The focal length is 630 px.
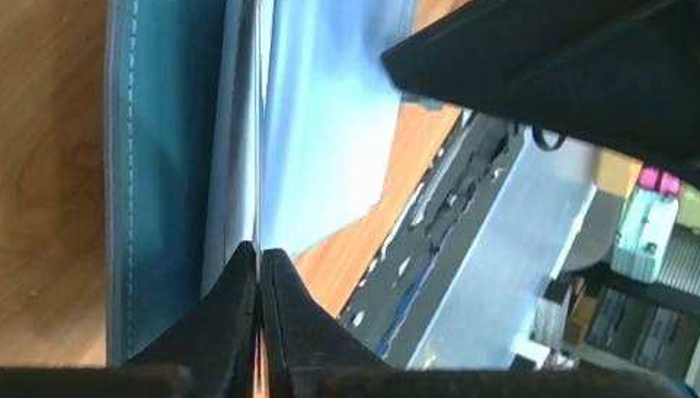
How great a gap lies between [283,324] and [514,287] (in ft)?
1.831

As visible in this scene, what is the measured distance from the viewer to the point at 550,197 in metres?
0.639

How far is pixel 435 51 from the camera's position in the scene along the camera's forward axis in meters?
0.182

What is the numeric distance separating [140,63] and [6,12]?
26mm

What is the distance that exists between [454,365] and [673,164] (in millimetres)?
371

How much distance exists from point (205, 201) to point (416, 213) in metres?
0.189

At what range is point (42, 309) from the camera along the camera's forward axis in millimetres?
134

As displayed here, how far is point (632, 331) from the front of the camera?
435.9 cm

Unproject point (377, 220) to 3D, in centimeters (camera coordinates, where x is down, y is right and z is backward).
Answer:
(0.9, 1.1, -28.4)

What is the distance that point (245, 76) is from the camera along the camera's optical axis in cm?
14.1

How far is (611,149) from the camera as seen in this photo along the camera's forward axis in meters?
0.171

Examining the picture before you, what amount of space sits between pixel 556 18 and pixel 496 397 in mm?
152

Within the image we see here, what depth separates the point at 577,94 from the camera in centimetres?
17.2

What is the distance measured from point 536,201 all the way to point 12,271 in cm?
50.9

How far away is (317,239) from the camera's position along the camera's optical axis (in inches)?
8.72

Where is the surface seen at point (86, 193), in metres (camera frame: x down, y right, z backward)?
(-0.001, -0.058, -0.133)

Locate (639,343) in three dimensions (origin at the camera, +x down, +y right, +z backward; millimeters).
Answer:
(917, 1832, -4328)

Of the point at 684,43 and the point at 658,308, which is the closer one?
the point at 684,43

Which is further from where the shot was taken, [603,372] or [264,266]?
[264,266]

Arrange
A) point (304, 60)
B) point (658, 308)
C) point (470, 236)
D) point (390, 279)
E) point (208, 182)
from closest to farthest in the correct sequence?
point (208, 182), point (304, 60), point (390, 279), point (470, 236), point (658, 308)

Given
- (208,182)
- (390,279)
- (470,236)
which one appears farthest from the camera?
(470,236)

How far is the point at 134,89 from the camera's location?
12.0 cm

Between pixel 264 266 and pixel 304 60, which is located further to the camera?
pixel 304 60
